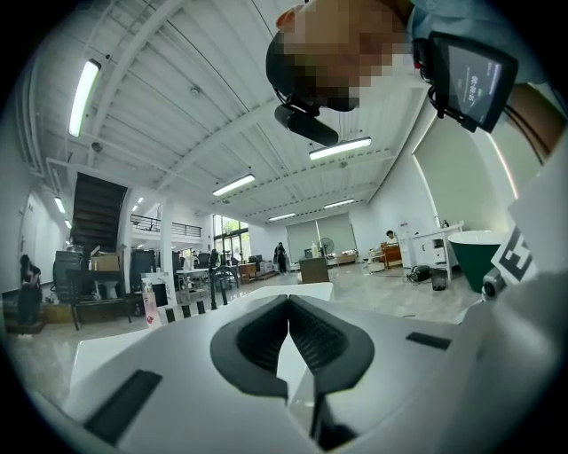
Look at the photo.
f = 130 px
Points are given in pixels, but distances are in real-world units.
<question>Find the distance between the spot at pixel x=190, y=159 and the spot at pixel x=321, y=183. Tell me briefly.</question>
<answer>~3.43 m</answer>
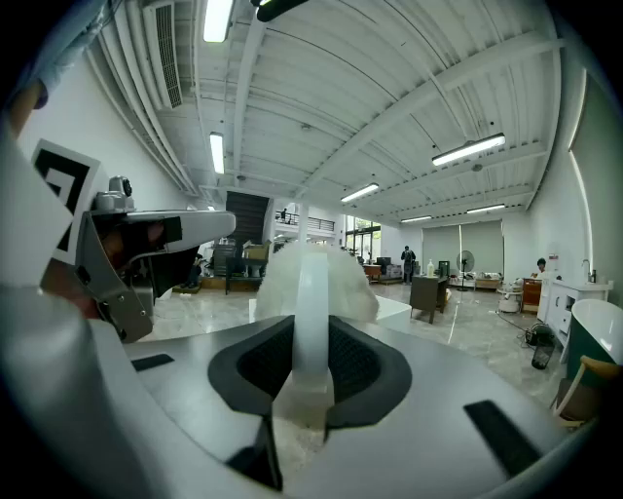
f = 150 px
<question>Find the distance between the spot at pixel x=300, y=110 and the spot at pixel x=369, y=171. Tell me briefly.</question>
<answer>~1.94 m</answer>
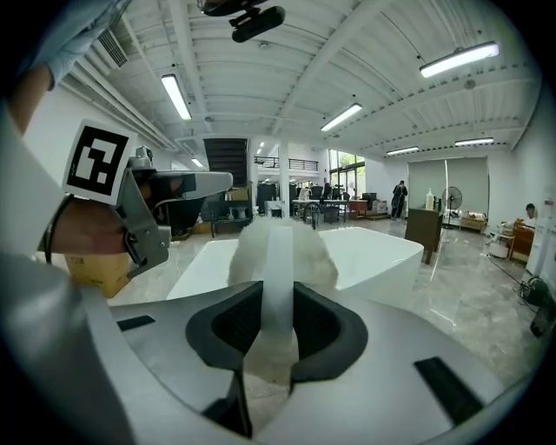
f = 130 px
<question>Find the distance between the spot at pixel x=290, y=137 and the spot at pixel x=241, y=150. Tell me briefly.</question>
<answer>~1.71 m</answer>
